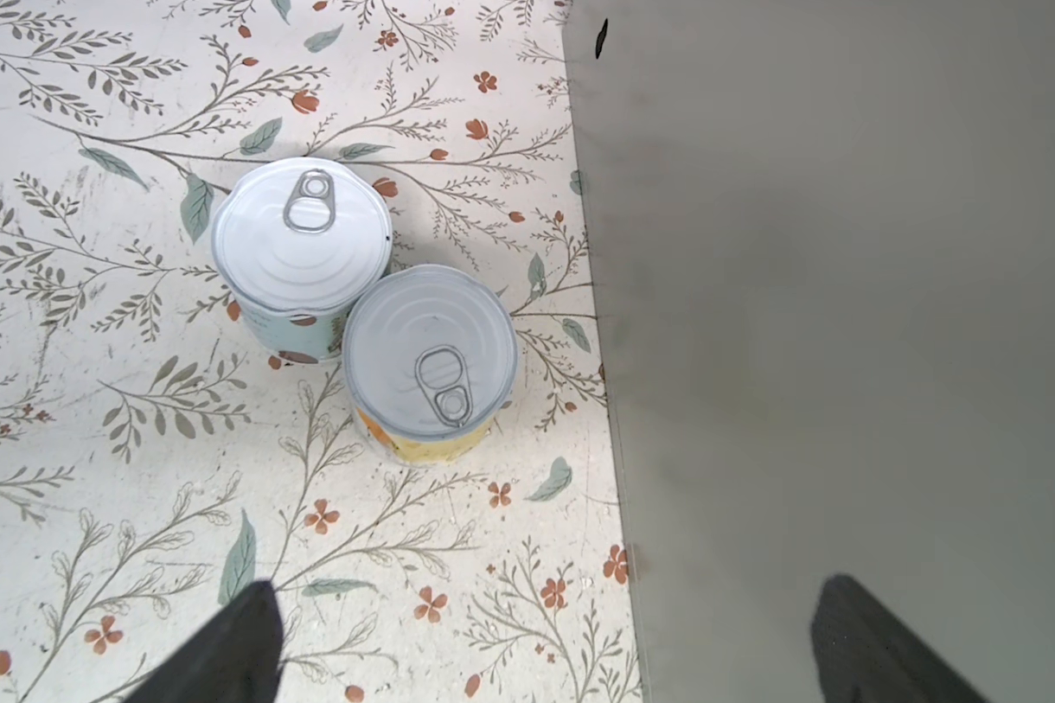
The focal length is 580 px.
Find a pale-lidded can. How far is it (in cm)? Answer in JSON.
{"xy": [302, 226], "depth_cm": 25.9}
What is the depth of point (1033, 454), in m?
0.111
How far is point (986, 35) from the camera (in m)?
0.121
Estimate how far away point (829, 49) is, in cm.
16.6
